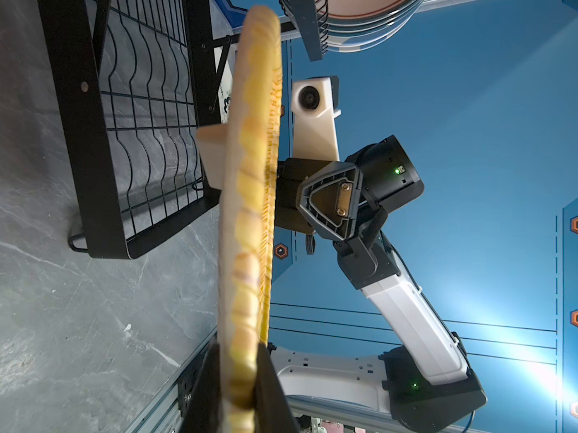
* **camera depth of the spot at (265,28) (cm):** 7.7
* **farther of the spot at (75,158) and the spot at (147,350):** spot at (147,350)
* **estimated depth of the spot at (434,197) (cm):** 78.6
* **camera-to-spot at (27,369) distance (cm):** 21.7
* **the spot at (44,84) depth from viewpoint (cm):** 22.2
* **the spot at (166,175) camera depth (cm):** 42.2
